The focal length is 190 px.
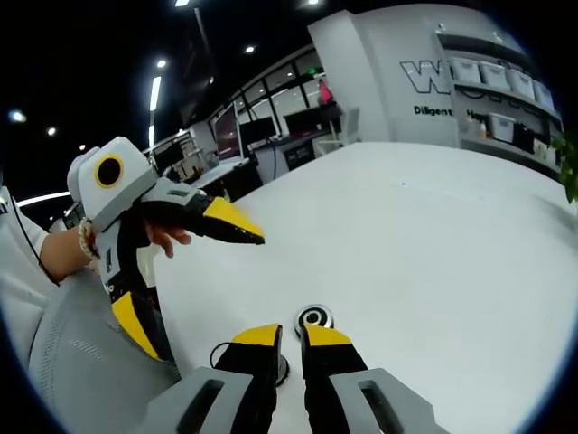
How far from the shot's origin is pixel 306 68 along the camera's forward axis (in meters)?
2.72

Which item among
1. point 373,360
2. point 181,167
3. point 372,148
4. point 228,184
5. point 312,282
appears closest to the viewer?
point 373,360

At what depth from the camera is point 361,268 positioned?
0.25m

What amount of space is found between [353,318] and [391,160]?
62.0 cm

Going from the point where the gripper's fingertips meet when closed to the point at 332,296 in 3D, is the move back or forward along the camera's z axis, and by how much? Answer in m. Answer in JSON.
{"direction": "forward", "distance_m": 0.098}

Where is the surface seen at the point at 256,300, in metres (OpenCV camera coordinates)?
(-0.049, 0.098, 0.251)

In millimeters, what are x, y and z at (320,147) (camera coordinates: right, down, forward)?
(300, -859, 1847)

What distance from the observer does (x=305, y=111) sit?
112.32 inches

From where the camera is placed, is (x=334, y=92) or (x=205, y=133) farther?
(x=205, y=133)

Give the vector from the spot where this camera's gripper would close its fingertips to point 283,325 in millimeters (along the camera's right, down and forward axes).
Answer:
(-14, 51, 82)

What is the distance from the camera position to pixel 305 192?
53.6cm

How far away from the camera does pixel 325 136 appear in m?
2.25

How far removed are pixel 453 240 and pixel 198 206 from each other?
342 millimetres

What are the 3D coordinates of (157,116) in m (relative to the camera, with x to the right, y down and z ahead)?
(-3.201, -2.727, 3.113)

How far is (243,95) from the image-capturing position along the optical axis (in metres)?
3.90

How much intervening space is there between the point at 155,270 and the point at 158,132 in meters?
5.67

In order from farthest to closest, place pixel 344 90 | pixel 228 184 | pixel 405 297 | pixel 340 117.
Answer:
1. pixel 228 184
2. pixel 340 117
3. pixel 344 90
4. pixel 405 297

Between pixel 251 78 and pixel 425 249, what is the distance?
4.67 m

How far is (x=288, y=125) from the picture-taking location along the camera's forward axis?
10.580ft

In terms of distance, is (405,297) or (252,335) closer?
(252,335)

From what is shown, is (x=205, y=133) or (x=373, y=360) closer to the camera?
(x=373, y=360)

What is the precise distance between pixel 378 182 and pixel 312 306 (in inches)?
15.96

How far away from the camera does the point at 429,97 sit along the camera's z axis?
4.488ft

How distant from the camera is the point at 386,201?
0.38 meters

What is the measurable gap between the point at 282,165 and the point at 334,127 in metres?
0.94

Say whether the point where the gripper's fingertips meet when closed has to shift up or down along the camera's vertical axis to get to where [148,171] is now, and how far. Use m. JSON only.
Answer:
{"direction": "up", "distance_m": 0.117}

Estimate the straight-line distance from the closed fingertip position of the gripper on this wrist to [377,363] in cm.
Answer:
10.3
